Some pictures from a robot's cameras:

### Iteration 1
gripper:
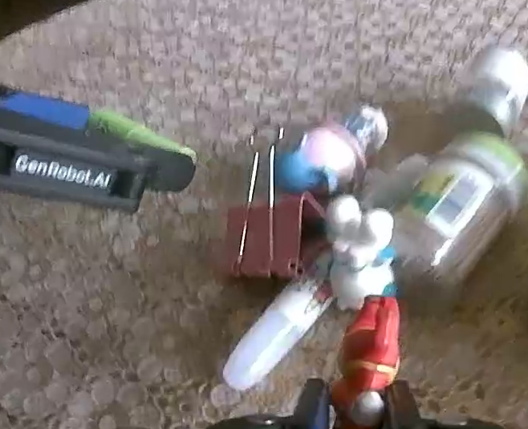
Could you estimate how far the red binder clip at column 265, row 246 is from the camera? 251 millimetres
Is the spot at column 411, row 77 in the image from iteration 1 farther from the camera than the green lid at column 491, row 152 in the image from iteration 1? yes
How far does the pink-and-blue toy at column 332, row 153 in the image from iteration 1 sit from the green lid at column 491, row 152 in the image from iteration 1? 79 millimetres

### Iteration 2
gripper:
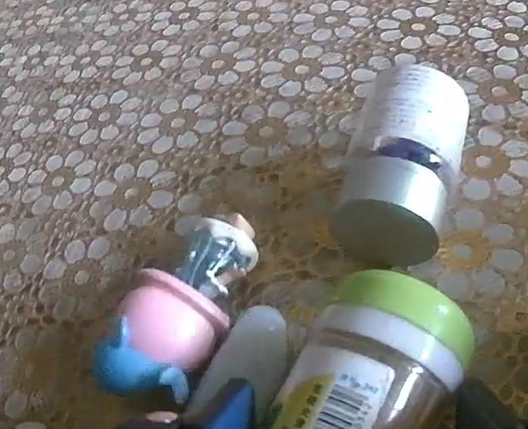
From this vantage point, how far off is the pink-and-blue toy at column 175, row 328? 187 millimetres
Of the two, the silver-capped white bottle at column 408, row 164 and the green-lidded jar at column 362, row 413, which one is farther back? the silver-capped white bottle
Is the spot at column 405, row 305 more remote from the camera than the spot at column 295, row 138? no
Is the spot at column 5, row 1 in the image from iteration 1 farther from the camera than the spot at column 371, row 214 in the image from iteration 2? yes
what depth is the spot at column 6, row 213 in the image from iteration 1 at 345 millimetres
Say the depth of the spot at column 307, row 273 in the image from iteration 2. 219 millimetres
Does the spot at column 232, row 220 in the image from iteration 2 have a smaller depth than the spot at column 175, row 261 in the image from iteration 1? yes
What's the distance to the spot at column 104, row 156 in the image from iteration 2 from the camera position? 291 millimetres
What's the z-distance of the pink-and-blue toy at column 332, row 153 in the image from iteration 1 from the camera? 291 millimetres
